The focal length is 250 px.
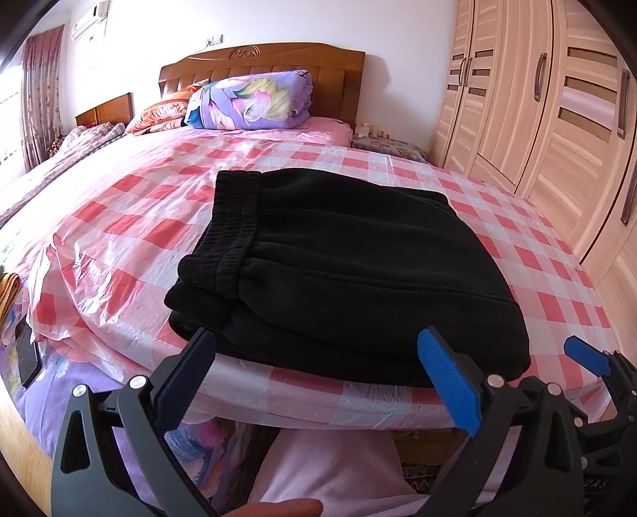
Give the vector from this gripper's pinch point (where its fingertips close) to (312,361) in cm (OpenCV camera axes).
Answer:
(-0.3, 2.8, 1.6)

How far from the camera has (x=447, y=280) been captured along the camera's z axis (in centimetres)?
17.2

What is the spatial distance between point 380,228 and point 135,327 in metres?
0.26

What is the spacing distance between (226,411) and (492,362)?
9.08 inches

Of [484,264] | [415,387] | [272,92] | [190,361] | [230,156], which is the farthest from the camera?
[272,92]

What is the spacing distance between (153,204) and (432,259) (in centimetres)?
42.0

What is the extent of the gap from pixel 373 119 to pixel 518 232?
1.60 m

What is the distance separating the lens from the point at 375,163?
52.2 cm

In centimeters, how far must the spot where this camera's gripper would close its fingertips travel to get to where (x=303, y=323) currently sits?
1.6

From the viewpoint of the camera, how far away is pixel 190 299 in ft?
0.52

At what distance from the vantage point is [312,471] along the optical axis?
20.0cm

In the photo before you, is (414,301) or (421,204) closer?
(414,301)

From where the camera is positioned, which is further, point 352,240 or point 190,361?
point 352,240

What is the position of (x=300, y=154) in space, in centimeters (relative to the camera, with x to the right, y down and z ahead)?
(-3.7, -24.6, 52.1)

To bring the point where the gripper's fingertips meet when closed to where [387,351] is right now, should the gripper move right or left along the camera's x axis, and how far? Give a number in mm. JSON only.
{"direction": "right", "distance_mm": 45}

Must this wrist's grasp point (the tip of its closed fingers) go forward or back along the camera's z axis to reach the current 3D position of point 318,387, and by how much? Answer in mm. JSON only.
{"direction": "forward", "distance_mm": 40}

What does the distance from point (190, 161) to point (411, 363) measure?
588mm

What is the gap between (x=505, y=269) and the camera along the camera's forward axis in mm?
286

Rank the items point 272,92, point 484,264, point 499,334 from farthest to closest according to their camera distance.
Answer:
point 272,92 > point 484,264 > point 499,334

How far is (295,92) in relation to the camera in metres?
1.07

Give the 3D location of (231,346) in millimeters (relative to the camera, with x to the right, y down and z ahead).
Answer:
(-61, 60, 162)

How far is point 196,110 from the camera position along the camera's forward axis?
1082 millimetres

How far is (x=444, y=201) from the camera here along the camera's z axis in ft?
1.09

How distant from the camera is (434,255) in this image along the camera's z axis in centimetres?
21.1

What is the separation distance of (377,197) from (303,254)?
0.445ft

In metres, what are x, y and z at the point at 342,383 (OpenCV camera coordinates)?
(0.020, 0.093, 0.173)

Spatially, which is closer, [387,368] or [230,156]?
[387,368]
